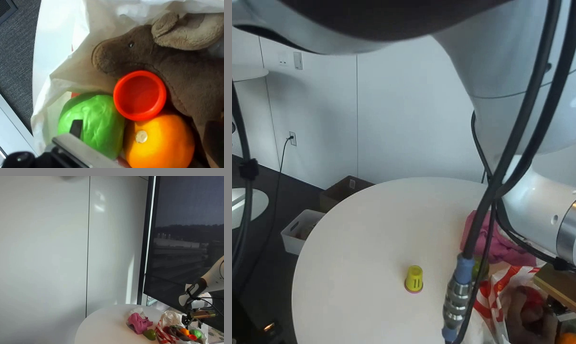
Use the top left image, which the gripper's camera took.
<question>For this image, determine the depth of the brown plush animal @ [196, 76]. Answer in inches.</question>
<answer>Approximately 8.0in.</answer>
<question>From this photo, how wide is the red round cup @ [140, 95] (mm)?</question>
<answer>Close to 50mm.</answer>
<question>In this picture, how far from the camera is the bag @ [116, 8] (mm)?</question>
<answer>Its depth is about 204mm.</answer>
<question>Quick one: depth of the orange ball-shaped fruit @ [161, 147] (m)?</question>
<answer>0.219m, roughly.</answer>
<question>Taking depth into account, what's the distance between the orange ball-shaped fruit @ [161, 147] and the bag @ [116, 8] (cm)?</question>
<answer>It's about 13.7cm.</answer>
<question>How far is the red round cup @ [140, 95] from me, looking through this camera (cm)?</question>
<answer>It's 22.2cm away.</answer>
